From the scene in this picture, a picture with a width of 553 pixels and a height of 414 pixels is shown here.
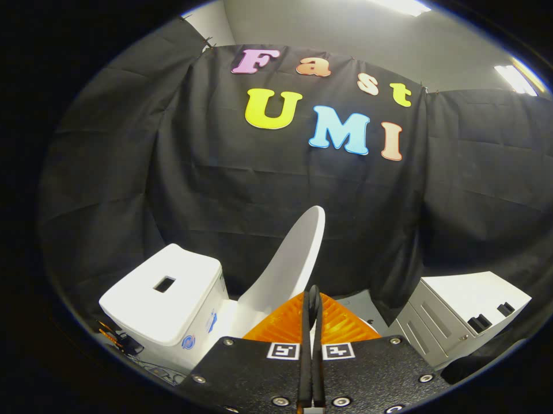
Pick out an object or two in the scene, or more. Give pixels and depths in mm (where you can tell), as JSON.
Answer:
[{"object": "black cloth wall", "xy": [287, 190], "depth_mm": 1066}, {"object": "toilet tank", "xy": [166, 299]}]

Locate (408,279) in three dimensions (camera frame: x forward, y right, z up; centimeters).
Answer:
(104.2, 94.3, -61.9)

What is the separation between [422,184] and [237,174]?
1232mm

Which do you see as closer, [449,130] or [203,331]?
[203,331]

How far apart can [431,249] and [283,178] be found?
108.5 centimetres

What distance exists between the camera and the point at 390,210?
1.110 metres

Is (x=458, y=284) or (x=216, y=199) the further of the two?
(x=216, y=199)

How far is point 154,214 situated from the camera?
0.950 metres

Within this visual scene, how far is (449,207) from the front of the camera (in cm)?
78.1

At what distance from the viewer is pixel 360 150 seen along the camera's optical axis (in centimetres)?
105.3

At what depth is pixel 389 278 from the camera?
116.7 cm

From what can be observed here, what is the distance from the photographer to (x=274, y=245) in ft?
3.605

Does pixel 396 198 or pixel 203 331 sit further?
pixel 396 198

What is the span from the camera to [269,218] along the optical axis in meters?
1.079

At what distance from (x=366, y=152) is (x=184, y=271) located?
1.180 m

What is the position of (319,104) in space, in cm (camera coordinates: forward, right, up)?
(102.6, 24.0, 76.6)

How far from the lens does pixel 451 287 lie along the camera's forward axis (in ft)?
1.146

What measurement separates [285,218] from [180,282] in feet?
2.530
